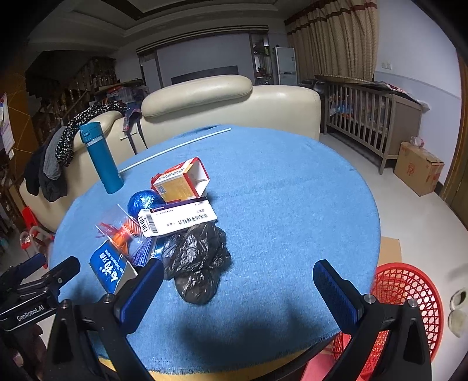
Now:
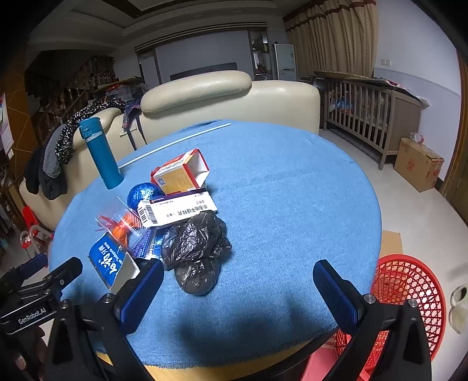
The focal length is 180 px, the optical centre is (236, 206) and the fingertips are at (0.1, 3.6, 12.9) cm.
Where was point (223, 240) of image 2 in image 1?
[222, 250]
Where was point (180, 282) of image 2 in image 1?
[180, 292]
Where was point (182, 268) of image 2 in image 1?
[183, 278]
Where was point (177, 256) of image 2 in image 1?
[177, 267]
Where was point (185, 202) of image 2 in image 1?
[185, 211]
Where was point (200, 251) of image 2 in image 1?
[200, 262]
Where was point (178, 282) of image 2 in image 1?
[178, 291]
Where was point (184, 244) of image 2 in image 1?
[184, 255]
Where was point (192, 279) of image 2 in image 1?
[192, 289]
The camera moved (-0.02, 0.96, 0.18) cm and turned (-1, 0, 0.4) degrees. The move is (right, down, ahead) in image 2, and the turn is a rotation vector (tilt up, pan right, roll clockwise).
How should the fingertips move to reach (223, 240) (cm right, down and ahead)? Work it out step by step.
In image 1: (222, 250)
Lens distortion: small
Corrected for the turn = (222, 250) rotated by (1, 0, -0.4) degrees = (222, 247)
Parallax in y = 247 - 240 = 7 px, too small to triangulate
Estimated depth ~ 21.2 cm
Right of the camera = (x - centre x) * depth / focal length = (223 - 236) * 21.2 / 180 = -1.5 cm
Down from the camera = (y - centre y) * depth / focal length = (240 - 206) * 21.2 / 180 = 4.0 cm
From the fingertips = (right, down, depth) - fingertips = (-1.5, 4.0, 21.2) - (0.1, 3.6, 12.9) = (-1.6, 0.4, 8.3) cm
Between the fingers? no
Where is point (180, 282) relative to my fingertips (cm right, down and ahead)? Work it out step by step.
In image 1: (180, 292)
Lens distortion: too large to triangulate
Estimated depth ~ 17.7 cm
Right of the camera ~ -6.1 cm
Down from the camera ~ 8.3 cm
From the fingertips = (right, down, depth) - fingertips = (-6.1, 8.3, 17.7) - (0.1, 3.6, 12.9) = (-6.2, 4.7, 4.8) cm
Between the fingers? no
